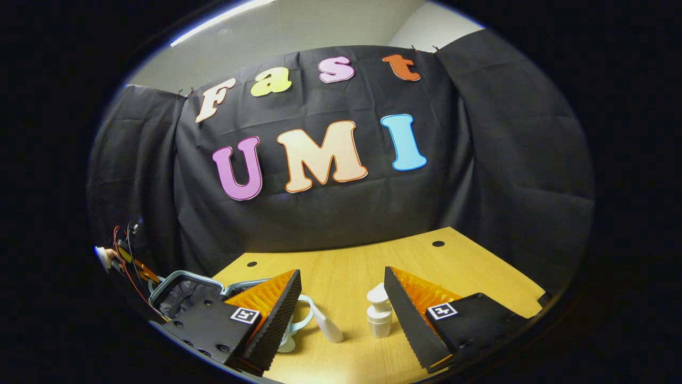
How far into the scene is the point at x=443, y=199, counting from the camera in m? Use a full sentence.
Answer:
The point at x=443, y=199 appears at a camera distance of 0.783 m.
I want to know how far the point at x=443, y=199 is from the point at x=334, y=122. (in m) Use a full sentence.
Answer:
Taking depth into account, the point at x=443, y=199 and the point at x=334, y=122 are 0.706 m apart.
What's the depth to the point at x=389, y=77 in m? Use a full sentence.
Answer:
The point at x=389, y=77 lies at roughly 0.720 m from the camera.
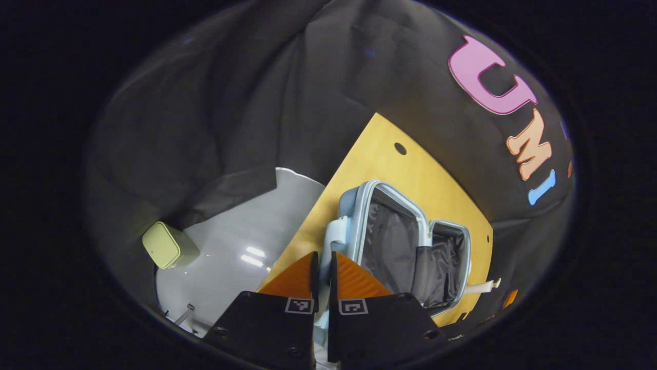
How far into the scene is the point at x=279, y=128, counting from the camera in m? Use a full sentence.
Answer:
The point at x=279, y=128 appears at a camera distance of 0.699 m.
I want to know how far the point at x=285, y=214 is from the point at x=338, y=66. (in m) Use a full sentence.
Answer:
Taking depth into account, the point at x=285, y=214 and the point at x=338, y=66 are 0.877 m apart.
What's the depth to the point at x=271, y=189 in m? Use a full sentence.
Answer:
The point at x=271, y=189 lies at roughly 0.972 m from the camera.
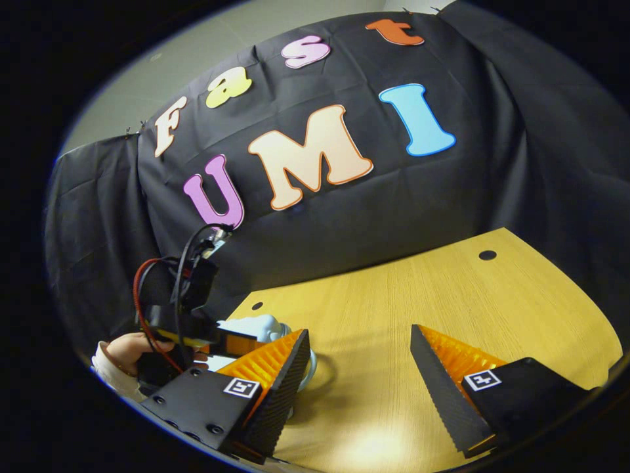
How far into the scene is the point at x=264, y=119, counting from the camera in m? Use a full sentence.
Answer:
The point at x=264, y=119 appears at a camera distance of 0.665 m.
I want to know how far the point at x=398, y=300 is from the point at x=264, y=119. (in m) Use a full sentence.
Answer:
Taking depth into account, the point at x=398, y=300 and the point at x=264, y=119 are 0.832 m apart.
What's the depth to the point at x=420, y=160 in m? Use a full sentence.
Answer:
The point at x=420, y=160 lies at roughly 0.574 m from the camera.
